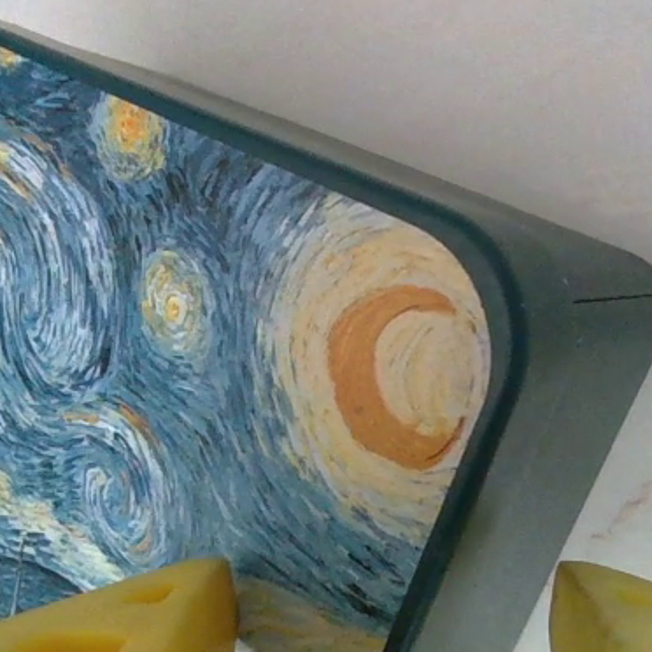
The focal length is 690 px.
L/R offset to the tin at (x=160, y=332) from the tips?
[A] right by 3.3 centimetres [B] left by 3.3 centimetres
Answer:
B
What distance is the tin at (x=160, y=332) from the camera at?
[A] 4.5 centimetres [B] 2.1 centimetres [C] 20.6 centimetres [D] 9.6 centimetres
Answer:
D
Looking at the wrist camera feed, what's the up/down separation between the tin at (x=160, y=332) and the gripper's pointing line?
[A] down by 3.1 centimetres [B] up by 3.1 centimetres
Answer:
B
